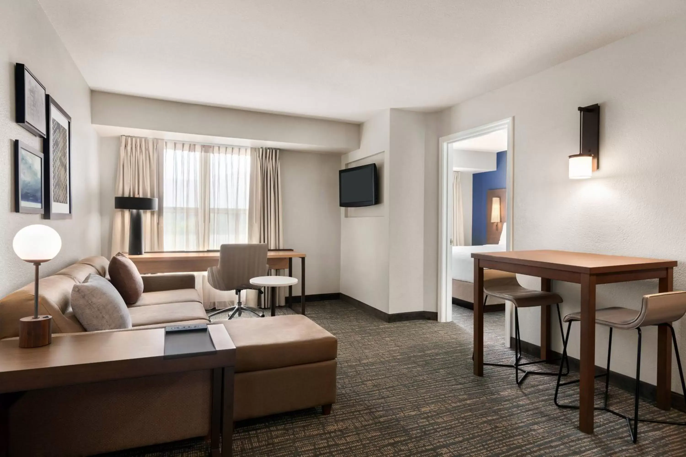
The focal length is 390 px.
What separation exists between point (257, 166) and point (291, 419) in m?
3.62

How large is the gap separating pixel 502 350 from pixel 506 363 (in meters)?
0.34

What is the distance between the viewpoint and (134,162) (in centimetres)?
453

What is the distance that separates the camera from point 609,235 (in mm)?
2770

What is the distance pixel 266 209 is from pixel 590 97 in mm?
3765

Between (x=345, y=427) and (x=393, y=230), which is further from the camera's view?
(x=393, y=230)

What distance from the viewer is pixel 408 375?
2.88 metres

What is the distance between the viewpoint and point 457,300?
5.33m

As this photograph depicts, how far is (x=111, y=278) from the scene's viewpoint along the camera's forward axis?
2.99 m

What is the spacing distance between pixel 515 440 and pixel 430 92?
10.0 feet

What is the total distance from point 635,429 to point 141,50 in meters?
4.03

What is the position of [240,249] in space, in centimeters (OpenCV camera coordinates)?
(-111, 23, 421)

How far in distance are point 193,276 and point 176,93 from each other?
1888 mm

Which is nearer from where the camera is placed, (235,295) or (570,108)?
(570,108)

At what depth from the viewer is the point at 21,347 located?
154 centimetres

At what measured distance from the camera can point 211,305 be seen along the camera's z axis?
4965 millimetres

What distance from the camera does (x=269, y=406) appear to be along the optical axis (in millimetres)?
2115

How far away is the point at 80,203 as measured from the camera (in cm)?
344

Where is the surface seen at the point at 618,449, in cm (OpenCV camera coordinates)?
(139, 112, 195)

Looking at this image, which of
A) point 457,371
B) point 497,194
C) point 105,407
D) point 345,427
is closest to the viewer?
point 105,407

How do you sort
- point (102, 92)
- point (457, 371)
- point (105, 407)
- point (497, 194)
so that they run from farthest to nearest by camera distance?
point (497, 194), point (102, 92), point (457, 371), point (105, 407)

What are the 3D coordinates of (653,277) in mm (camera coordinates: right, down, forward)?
(1858, 296, 2314)

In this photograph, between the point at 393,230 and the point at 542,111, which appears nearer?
the point at 542,111
